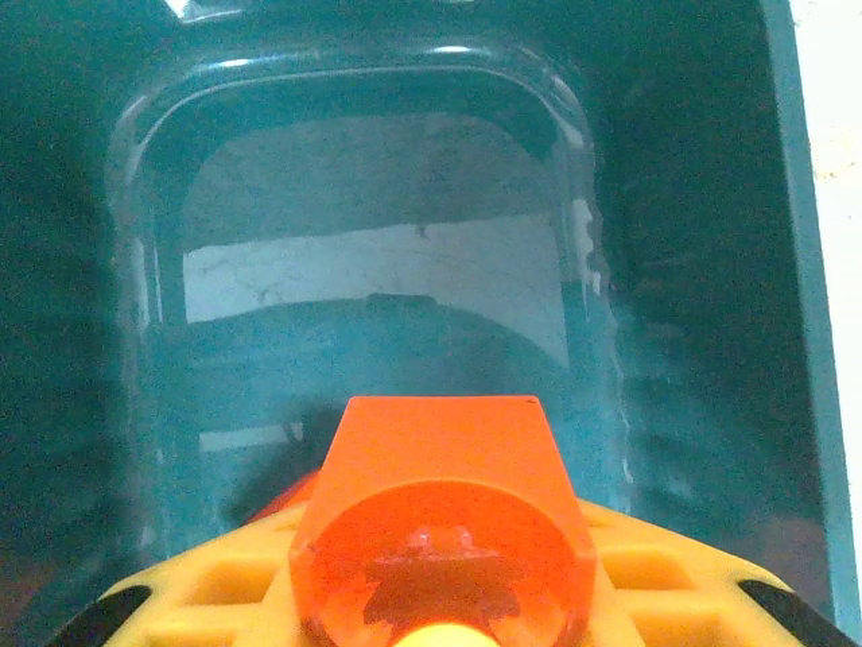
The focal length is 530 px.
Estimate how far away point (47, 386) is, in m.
0.115
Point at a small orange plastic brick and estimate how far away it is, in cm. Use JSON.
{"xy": [441, 518], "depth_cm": 6.0}
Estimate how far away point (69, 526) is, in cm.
11.8
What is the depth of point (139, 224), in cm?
14.2
